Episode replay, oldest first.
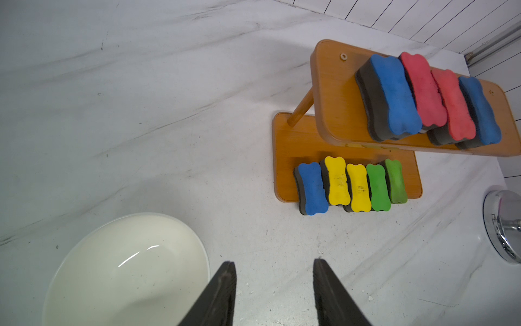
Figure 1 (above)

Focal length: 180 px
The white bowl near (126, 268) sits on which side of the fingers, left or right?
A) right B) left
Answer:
B
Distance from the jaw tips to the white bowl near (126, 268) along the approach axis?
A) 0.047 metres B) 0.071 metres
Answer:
B
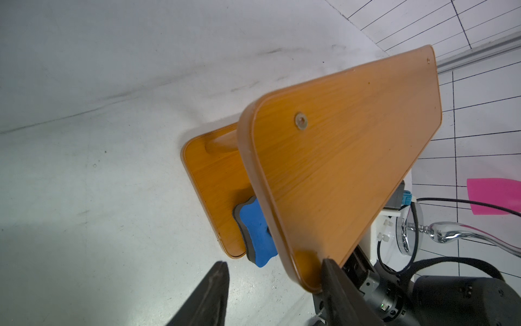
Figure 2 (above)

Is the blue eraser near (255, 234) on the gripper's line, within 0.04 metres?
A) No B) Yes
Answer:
A
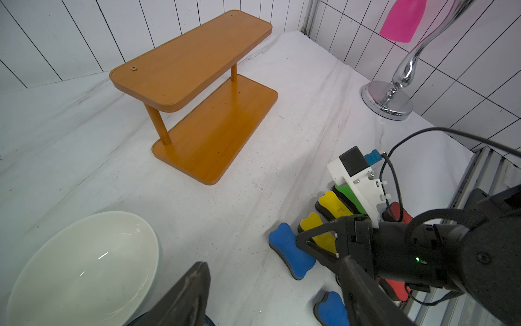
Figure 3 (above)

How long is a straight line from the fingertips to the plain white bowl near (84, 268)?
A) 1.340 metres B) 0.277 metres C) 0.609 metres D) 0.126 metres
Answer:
B
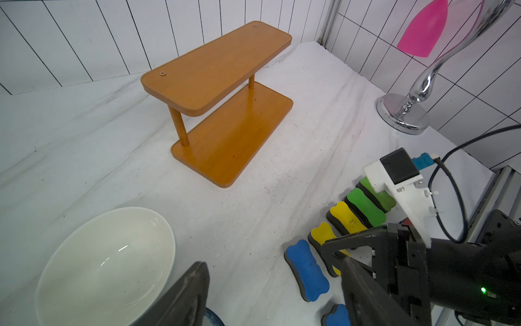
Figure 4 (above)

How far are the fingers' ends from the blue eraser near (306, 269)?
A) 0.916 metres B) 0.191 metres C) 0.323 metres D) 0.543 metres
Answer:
B
